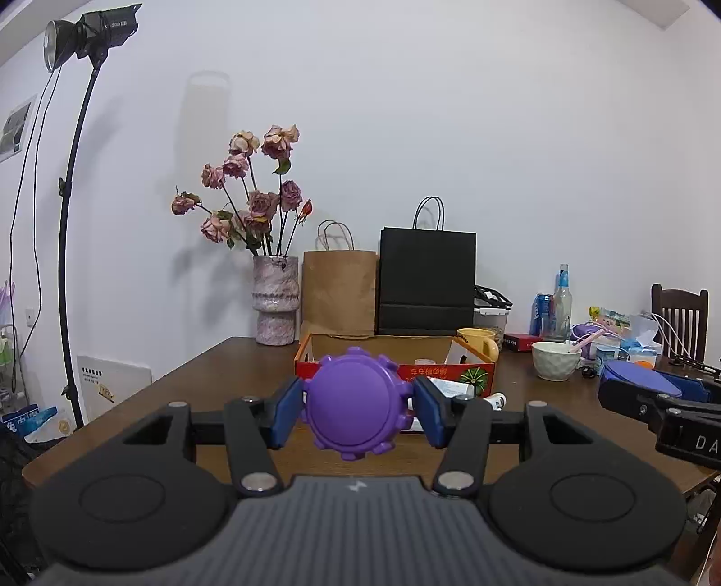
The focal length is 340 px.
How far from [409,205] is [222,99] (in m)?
0.73

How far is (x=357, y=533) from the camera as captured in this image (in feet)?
0.15

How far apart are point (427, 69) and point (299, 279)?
0.81m

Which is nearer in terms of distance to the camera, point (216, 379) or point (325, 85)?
point (216, 379)

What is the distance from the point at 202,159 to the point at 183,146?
0.10 meters

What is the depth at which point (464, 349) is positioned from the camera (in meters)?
0.67

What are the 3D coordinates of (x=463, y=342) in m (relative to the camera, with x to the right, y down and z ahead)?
(0.221, 0.089, 0.685)

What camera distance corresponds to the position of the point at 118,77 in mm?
896

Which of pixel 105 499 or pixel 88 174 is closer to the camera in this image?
pixel 105 499

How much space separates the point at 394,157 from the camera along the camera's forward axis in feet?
3.07

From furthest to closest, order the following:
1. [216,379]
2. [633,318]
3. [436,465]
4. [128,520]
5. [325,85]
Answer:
[325,85] > [633,318] > [216,379] > [436,465] > [128,520]

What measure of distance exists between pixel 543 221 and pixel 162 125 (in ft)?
4.39

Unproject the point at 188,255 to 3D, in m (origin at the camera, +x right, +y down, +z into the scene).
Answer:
(-0.544, -0.143, 0.973)

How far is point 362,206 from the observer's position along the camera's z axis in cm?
95.1

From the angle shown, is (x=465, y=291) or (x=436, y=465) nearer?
(x=436, y=465)

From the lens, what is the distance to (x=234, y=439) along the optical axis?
76 millimetres

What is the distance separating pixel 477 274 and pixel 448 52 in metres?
0.77

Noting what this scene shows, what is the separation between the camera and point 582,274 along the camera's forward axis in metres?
0.96

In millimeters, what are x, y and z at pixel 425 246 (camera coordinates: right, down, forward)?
(172, -140, 855)

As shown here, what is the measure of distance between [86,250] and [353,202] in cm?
103.5

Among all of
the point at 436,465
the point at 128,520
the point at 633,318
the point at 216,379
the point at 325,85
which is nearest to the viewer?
the point at 128,520

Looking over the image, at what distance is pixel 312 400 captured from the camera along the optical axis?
0.14 metres

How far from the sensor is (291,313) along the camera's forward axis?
90.0 centimetres
